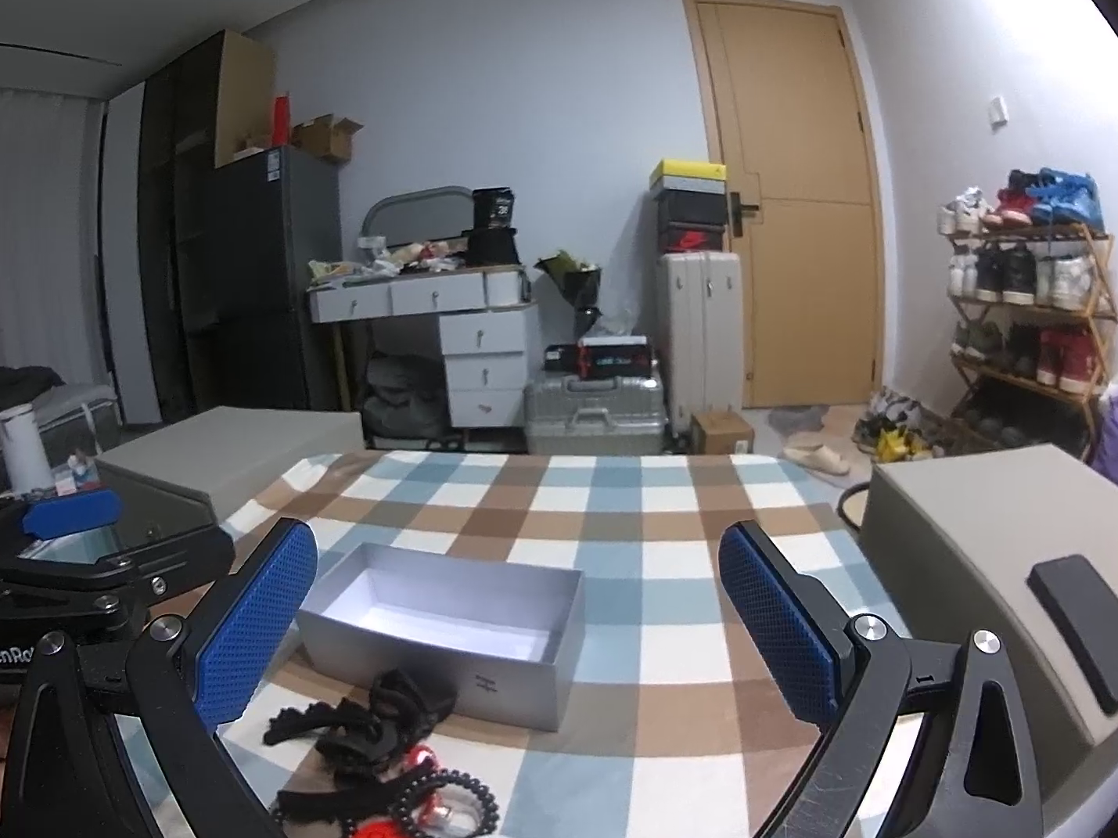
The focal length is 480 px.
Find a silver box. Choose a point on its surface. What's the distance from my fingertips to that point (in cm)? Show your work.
Where the fingertips would meet: pixel (524, 515), depth ≈ 12.9 cm
Silver box: pixel (569, 416), depth ≈ 160.8 cm
Forward = object depth - fingertip depth = 160.8 - 12.9 = 147.9 cm
Right of the fingertips ≈ 16.3 cm
Down from the fingertips ≈ 7.7 cm
Straight-line distance = √(forward² + right² + down²) = √(147.9² + 16.3² + 7.7²) = 149.0 cm
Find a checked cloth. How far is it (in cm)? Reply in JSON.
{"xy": [678, 744], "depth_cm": 21.3}
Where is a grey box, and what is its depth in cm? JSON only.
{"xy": [500, 631], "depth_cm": 33.5}
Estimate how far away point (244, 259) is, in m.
1.968
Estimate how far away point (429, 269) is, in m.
1.926
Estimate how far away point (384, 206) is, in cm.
221.5
